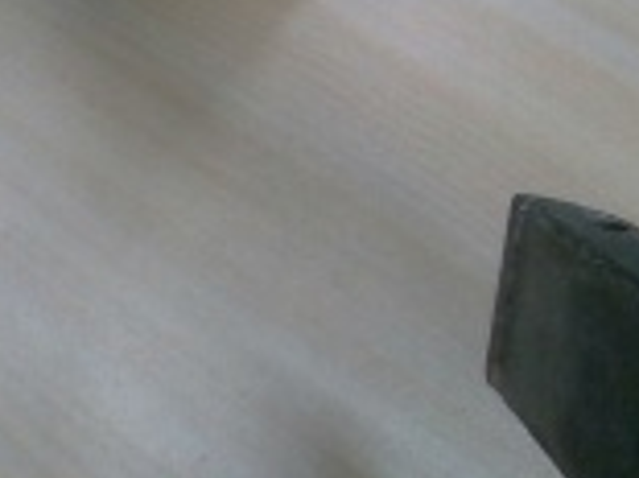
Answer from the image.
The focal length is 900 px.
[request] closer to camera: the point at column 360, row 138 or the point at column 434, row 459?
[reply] the point at column 434, row 459
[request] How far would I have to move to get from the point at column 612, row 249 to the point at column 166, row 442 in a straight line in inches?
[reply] roughly 2.5 inches
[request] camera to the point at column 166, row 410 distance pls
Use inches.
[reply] roughly 4.9 inches
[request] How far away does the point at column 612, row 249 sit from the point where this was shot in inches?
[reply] roughly 3.5 inches
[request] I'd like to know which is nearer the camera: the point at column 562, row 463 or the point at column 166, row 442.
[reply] the point at column 562, row 463
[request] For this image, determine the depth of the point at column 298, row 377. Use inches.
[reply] roughly 5.2 inches
